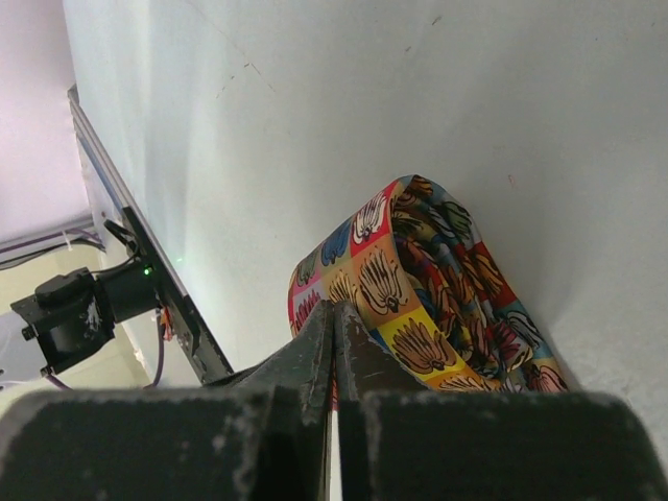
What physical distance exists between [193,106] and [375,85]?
0.183m

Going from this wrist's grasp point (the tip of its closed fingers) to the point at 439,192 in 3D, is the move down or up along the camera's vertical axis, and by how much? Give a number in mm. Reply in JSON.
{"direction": "up", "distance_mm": 38}

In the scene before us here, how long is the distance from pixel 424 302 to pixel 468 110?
0.064 meters

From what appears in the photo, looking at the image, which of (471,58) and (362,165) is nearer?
(471,58)

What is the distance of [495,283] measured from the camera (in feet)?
0.511

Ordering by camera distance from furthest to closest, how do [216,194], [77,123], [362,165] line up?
[77,123], [216,194], [362,165]

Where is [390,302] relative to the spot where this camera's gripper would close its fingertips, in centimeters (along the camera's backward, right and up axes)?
(1.2, 1.7, 0.2)

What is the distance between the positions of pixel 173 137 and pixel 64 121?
0.426 meters

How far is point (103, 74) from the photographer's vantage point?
1.513 ft

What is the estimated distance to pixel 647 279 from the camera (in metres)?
0.120

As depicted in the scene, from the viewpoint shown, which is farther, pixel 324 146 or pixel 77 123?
pixel 77 123

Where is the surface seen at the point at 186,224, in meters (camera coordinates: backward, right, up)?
(-0.411, -0.135, 0.023)

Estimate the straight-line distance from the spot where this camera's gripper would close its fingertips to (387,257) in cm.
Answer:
2.7

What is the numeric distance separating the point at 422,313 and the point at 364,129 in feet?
0.289

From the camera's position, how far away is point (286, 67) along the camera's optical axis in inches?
8.41

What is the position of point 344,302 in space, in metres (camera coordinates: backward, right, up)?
(-0.136, 0.003, -0.016)

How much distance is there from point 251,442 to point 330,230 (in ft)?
0.658

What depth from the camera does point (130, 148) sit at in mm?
472

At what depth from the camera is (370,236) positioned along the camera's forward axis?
5.61 inches

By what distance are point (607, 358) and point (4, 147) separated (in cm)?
77.8

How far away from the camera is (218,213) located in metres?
0.341

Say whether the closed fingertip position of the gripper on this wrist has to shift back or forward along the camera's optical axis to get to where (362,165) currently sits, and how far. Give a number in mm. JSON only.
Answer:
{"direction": "forward", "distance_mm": 46}

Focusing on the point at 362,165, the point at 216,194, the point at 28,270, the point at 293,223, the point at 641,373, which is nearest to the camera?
the point at 641,373

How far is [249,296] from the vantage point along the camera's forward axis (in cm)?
35.0

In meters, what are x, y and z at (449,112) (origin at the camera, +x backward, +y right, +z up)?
(-0.151, 0.039, 0.047)

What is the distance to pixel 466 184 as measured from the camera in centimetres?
15.6

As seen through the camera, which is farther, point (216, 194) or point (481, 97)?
point (216, 194)
